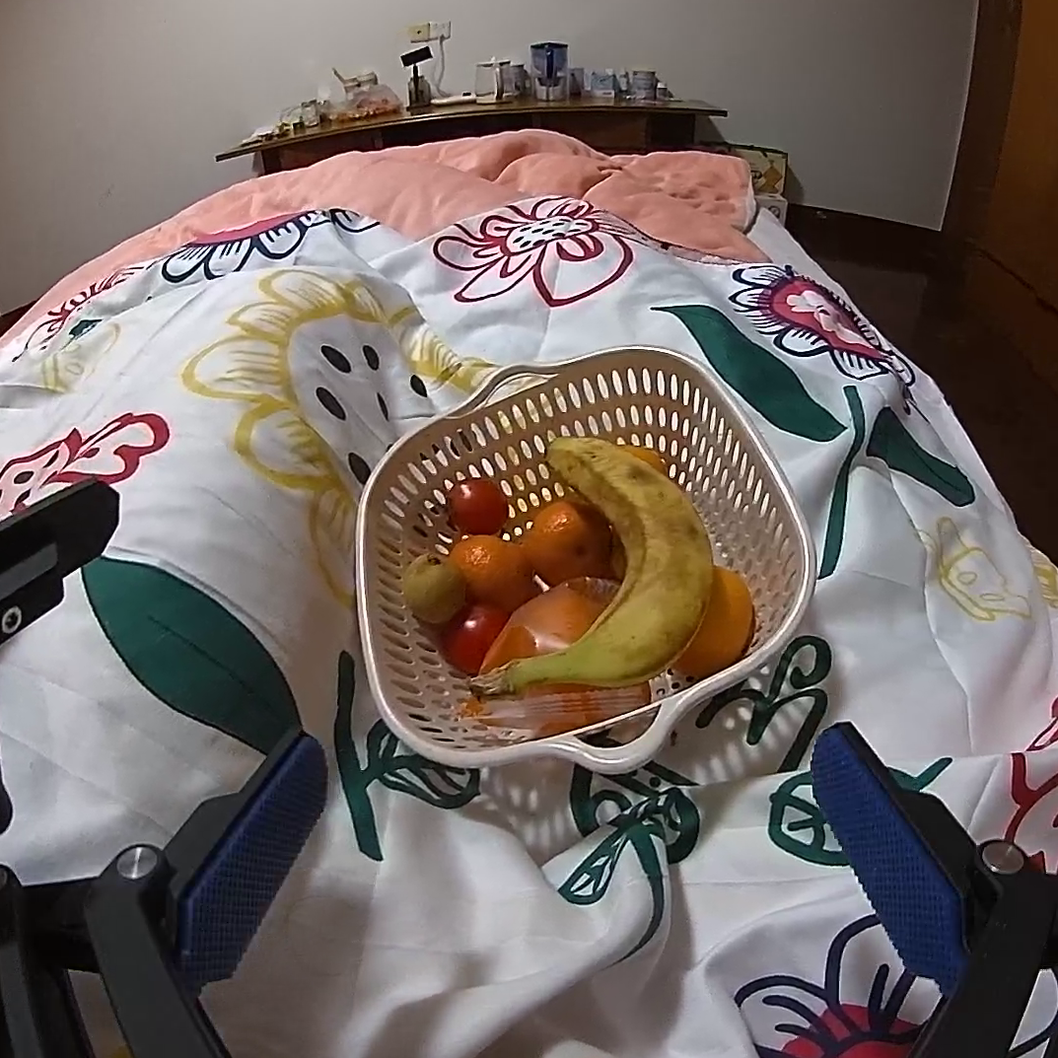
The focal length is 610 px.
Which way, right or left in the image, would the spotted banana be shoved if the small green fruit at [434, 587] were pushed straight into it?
Right
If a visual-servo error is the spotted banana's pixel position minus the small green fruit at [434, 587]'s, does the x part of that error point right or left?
Right
